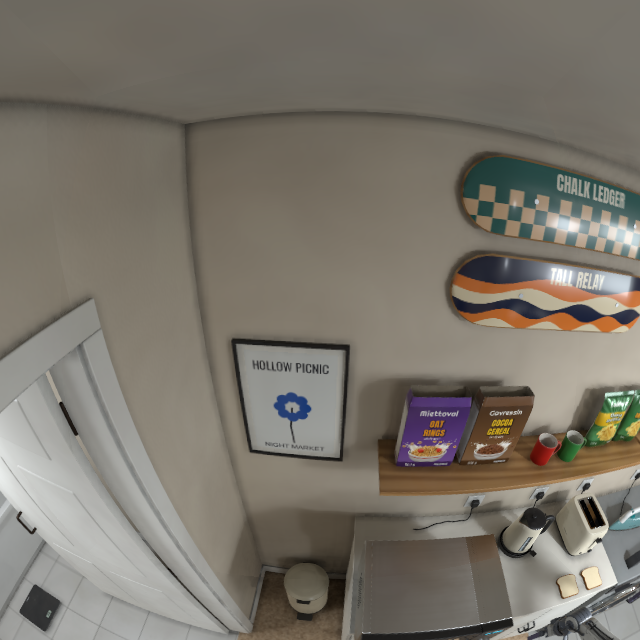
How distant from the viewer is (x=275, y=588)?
1.636 metres

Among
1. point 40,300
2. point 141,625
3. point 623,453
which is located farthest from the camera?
point 141,625

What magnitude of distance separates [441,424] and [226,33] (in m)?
1.001

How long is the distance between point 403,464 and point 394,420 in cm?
15.7

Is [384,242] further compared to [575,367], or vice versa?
[575,367]

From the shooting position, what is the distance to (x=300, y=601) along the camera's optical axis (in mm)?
1312

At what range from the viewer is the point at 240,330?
98.2 cm

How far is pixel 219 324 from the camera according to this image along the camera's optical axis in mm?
981

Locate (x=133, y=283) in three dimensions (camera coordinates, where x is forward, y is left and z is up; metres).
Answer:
(0.624, 0.397, 0.078)

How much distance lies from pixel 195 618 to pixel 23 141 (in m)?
2.054

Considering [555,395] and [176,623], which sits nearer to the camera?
[555,395]

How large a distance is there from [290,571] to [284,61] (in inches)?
82.20

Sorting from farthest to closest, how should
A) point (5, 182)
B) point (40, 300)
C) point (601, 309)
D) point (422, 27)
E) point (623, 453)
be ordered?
point (623, 453), point (601, 309), point (40, 300), point (5, 182), point (422, 27)

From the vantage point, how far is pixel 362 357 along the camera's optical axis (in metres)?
0.978

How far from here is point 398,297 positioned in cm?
88.7

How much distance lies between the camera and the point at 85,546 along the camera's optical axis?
85.7 centimetres

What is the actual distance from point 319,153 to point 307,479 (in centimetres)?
118.3

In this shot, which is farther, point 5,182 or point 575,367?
point 575,367

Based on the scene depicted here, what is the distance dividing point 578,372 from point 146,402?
4.449ft

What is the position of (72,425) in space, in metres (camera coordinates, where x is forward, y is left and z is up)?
(0.550, 0.536, -0.228)

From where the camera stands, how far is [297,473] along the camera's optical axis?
1.241m

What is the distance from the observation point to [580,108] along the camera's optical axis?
0.334 meters

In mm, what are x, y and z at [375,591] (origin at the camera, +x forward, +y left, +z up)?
(782, -174, -852)
